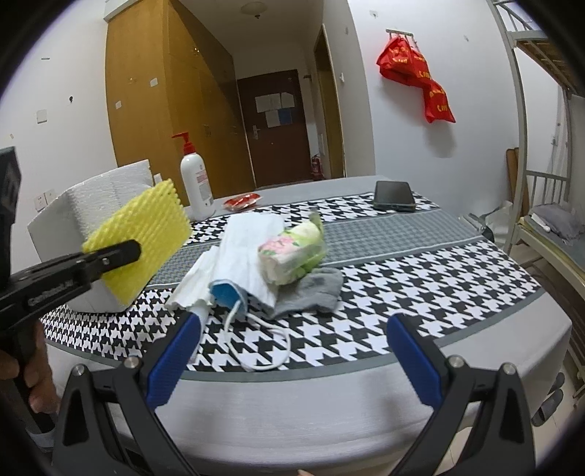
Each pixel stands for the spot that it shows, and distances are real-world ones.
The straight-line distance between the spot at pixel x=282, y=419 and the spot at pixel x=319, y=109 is 334.0 cm.
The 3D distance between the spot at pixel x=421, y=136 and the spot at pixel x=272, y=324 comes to 151.7 cm.
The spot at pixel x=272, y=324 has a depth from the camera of 17.6 cm.
